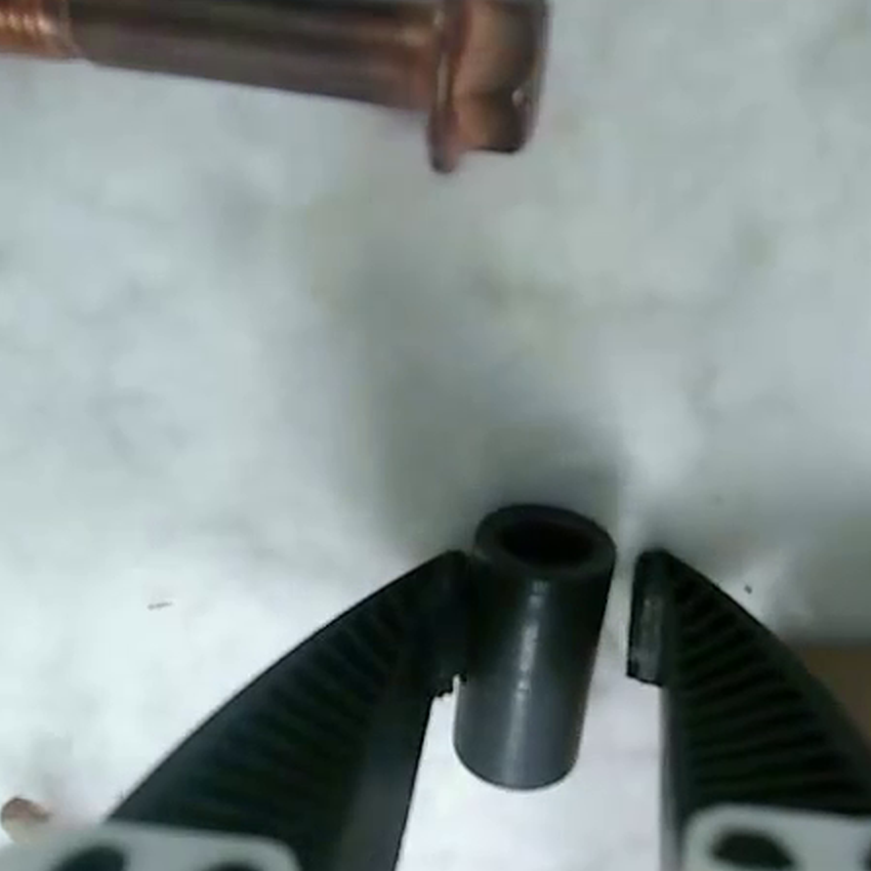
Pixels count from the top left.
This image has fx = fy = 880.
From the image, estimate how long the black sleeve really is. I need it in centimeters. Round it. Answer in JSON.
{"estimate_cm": 4}
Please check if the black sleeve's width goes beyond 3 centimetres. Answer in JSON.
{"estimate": false}
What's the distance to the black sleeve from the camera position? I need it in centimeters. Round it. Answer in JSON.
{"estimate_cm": 12}
